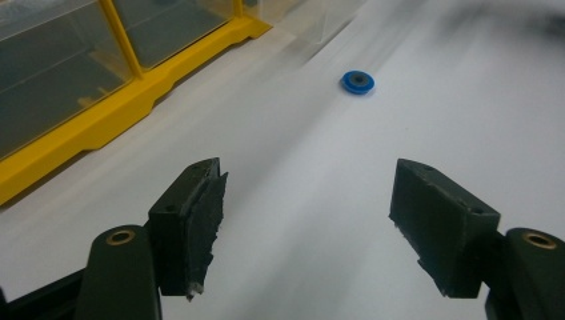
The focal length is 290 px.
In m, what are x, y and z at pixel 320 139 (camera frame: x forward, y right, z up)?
(0.235, 0.031, 0.017)

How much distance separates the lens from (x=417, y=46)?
0.32m

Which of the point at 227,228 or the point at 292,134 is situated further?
the point at 292,134

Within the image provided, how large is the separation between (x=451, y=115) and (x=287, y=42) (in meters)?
0.18

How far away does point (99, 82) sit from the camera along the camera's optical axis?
21.2 centimetres

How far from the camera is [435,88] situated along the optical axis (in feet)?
0.91

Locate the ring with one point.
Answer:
[359,80]

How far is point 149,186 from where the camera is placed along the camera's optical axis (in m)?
0.21

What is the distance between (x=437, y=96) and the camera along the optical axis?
0.27 m

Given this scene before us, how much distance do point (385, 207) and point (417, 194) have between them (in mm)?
120

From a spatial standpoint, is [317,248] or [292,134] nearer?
[317,248]

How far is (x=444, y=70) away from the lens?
293 millimetres

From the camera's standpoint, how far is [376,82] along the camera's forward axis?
0.914ft

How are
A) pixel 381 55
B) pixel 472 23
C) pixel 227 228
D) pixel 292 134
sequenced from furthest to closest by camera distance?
pixel 472 23 → pixel 381 55 → pixel 292 134 → pixel 227 228

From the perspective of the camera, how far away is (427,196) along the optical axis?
0.08 metres

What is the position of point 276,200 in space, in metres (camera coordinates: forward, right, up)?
(0.203, -0.004, -0.028)

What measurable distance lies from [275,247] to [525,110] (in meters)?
0.26

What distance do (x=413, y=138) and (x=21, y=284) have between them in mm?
285
